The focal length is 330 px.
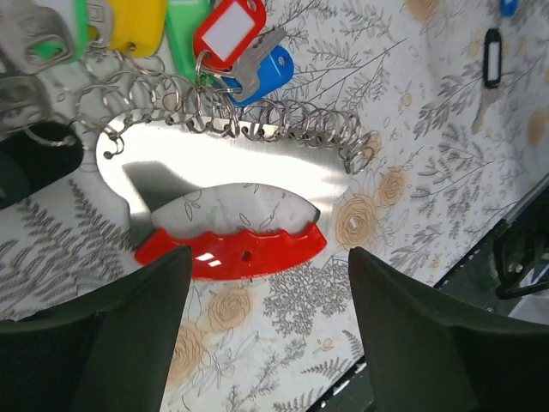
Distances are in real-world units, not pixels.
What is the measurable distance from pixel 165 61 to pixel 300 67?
7.6cm

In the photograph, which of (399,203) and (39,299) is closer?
(39,299)

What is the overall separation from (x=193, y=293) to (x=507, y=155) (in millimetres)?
325

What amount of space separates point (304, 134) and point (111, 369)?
0.523ft

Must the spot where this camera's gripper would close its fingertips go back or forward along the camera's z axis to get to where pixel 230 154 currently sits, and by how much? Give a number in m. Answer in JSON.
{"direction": "forward", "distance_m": 0.030}

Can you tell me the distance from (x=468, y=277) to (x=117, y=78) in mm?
341

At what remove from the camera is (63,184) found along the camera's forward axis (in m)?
0.143

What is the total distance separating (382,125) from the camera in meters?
0.233

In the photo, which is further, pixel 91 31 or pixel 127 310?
pixel 91 31

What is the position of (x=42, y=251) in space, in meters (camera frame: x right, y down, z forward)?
(-0.102, 0.018, 0.144)

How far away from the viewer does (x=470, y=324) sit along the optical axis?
2.63 inches

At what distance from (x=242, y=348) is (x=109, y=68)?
16.9 cm

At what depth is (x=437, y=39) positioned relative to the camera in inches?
9.69

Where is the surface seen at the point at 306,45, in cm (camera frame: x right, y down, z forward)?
(1.7, -9.5, 19.1)

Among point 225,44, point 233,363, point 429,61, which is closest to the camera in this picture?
point 225,44

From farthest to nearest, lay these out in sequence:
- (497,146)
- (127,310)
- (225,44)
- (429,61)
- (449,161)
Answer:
1. (497,146)
2. (449,161)
3. (429,61)
4. (225,44)
5. (127,310)

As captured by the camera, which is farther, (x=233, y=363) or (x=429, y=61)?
(x=429, y=61)

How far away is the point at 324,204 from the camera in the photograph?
21.9 cm

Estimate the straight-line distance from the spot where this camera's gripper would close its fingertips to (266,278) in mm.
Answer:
62

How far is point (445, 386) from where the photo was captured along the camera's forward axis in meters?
0.067

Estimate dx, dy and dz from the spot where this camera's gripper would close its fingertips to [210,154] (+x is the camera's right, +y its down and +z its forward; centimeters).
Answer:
(-3.1, -4.8, 2.5)

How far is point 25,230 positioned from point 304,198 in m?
0.143

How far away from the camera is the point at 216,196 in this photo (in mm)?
180

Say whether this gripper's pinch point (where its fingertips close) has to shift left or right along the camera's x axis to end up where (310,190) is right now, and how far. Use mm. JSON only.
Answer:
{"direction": "right", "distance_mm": 25}

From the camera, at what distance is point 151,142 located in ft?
0.519

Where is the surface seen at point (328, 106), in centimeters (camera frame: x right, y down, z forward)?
(3.2, -6.4, 20.7)

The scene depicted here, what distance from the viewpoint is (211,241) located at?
180mm
